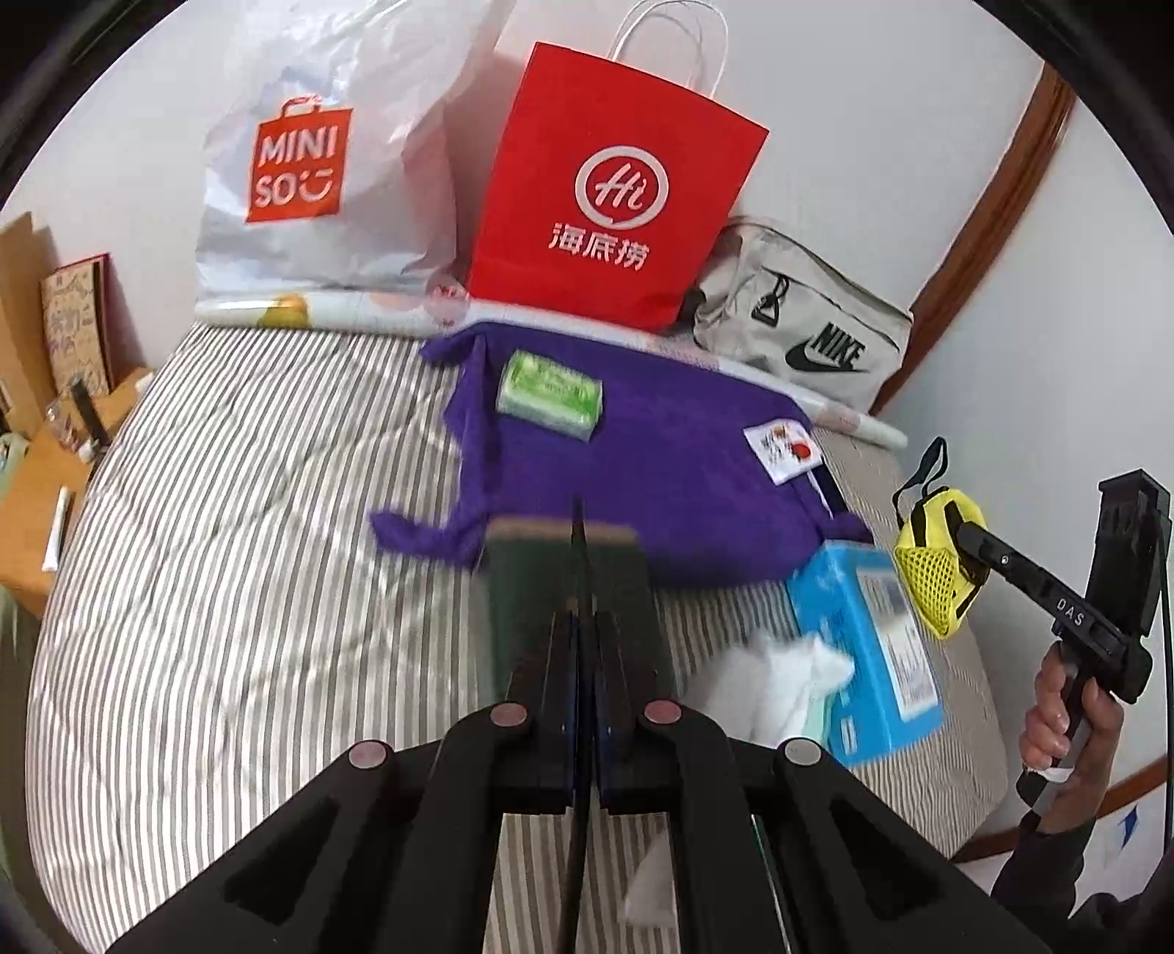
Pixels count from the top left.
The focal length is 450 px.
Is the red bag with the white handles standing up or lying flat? Standing upright
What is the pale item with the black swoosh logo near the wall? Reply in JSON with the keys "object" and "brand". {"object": "bag", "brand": "Nike"}
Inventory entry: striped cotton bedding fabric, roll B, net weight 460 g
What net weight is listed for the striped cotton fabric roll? The listed net weight is 460 g.
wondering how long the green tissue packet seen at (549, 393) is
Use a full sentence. A ruler laid along the green tissue packet seen at (549, 393) would read about 8.0 centimetres.
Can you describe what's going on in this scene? A striped bed-like surface holds a spread-out purple cloth, a green packet, a blue package and several bags lined up by the wall. A black gripper reaches in from the bottom, while a hand on the right holds another gripper device with a small yellow bag at its tip.
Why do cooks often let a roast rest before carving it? Resting lets the juices settle back into the meat, so less is lost when it is sliced.
